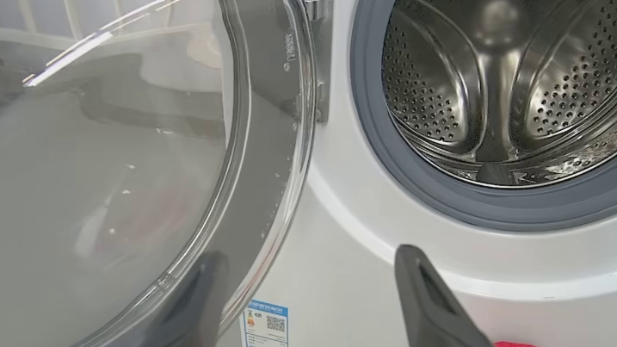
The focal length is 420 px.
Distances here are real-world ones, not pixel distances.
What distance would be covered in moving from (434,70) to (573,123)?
209 mm

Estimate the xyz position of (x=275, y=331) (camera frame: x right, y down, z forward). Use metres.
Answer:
(-0.044, 0.210, 0.551)

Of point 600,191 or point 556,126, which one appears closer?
point 600,191

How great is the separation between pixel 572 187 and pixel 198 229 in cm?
35.1

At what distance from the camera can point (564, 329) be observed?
426 millimetres

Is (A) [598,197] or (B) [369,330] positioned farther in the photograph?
(B) [369,330]

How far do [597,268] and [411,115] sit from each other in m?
0.37

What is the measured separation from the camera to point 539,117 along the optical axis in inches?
23.57

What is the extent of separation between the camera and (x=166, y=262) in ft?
0.94

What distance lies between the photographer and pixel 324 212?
431 mm

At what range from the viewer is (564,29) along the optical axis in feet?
1.81

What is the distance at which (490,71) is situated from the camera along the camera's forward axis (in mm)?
612

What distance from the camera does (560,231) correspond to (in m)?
0.40

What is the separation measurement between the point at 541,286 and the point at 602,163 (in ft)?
0.45

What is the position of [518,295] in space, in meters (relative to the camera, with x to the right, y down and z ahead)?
(0.217, 0.127, 0.425)

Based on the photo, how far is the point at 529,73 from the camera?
1.931ft

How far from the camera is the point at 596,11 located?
0.53 m

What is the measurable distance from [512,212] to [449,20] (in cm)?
32.7

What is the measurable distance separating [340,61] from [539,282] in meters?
0.30

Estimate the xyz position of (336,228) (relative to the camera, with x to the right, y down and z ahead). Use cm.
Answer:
(2.8, 5.8, 43.7)
